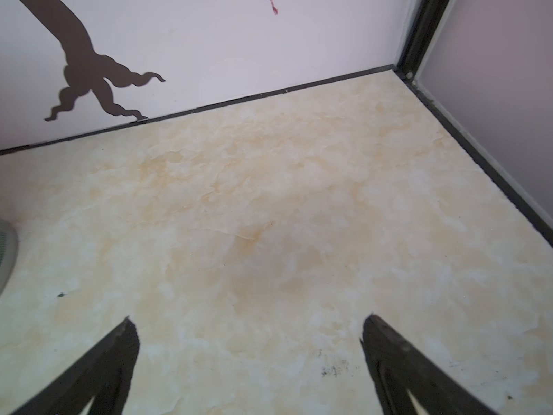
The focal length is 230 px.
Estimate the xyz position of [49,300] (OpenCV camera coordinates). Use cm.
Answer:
(-28.4, 10.9, 26.3)

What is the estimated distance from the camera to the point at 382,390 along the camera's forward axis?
0.297ft

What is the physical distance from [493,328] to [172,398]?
0.312 m

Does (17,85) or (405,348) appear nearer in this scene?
(405,348)

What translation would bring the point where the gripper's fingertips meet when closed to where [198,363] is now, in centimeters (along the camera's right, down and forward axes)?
(-6.8, 10.1, 13.7)

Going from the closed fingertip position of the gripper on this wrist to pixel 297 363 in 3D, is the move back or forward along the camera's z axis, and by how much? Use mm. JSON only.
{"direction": "forward", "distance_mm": 140}

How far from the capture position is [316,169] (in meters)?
0.352

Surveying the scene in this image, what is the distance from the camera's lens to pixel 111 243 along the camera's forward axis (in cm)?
29.9

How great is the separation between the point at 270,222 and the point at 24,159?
48.8cm

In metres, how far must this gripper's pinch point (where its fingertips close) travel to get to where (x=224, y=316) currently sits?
0.178

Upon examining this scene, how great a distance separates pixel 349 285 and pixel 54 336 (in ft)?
1.112

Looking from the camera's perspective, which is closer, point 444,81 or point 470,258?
point 470,258

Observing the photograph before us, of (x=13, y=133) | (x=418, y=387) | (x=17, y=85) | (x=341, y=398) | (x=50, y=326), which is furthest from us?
(x=13, y=133)

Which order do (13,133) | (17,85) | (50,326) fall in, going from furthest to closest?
(13,133), (17,85), (50,326)

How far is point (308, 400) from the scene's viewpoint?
22.2cm

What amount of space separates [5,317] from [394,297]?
458 mm

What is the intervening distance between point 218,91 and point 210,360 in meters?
0.435

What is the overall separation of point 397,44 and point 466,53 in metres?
0.128

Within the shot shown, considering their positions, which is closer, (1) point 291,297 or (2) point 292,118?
(1) point 291,297

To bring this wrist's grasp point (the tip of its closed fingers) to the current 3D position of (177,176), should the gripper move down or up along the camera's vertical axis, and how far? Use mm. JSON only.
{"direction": "up", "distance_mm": 93}

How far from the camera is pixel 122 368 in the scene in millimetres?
80

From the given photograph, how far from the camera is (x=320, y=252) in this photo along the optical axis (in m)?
0.289

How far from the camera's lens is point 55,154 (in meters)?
0.391

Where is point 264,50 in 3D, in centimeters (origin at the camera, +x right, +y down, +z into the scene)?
(-2.4, -27.9, 42.9)

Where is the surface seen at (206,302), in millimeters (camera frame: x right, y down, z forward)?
(-81, 101, 261)

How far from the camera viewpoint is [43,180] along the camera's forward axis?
359mm

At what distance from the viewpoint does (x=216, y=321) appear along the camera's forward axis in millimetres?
252
